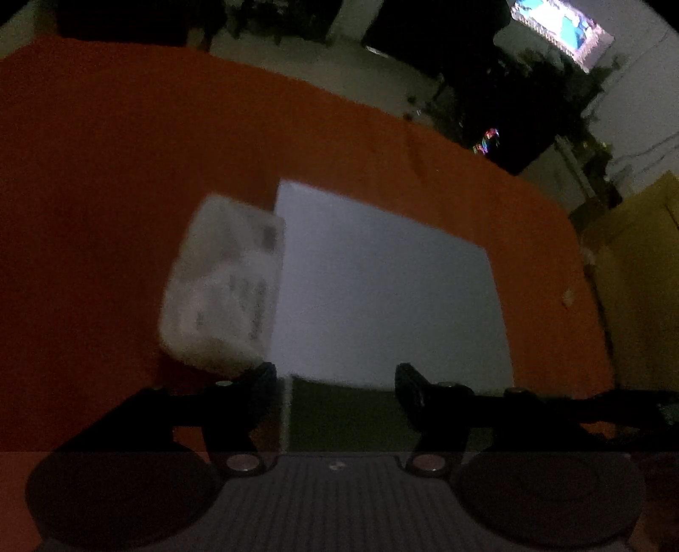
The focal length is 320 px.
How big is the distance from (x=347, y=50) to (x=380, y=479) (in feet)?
9.506

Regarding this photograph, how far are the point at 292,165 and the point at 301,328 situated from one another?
27.7 centimetres

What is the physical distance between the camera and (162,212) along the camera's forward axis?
1.102 ft

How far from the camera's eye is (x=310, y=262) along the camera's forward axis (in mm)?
345

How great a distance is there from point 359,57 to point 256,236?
260.3cm

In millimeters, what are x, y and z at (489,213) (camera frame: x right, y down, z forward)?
(331, -190, 626)

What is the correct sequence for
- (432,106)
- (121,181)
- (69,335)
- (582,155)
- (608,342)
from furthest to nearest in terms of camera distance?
(432,106), (582,155), (608,342), (121,181), (69,335)

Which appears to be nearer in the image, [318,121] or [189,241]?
[189,241]

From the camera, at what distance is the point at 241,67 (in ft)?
1.770

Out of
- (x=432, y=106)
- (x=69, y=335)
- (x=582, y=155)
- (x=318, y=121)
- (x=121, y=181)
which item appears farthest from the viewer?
(x=432, y=106)

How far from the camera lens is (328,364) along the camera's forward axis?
302mm

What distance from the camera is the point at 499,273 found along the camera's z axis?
1.770 ft

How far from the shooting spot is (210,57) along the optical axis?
52.4 centimetres

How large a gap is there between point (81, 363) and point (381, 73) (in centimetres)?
259.4

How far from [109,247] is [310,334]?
251 millimetres

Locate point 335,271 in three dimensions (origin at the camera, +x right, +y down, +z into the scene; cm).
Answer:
(-0.3, -3.2, 35.4)

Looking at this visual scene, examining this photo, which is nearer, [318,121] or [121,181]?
[121,181]

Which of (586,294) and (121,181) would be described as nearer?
(121,181)

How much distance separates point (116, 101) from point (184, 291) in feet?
1.489

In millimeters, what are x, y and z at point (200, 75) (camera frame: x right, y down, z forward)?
(-277, -451, 482)

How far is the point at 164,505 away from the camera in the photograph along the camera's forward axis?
0.042m

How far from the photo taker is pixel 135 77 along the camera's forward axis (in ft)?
1.373

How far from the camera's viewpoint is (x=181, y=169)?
37.3 cm
